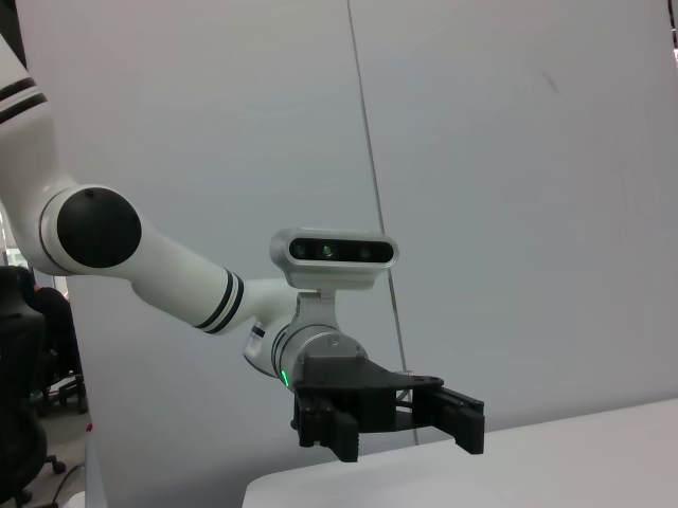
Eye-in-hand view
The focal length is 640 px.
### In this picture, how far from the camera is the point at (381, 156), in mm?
It's about 853 mm away.

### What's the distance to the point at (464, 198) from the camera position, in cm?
Depth: 86.5 cm.

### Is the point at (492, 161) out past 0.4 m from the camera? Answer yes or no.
Yes.

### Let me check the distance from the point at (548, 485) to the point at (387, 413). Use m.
It's about 0.352 m.

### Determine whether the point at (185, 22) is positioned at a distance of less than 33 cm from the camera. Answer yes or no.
No.

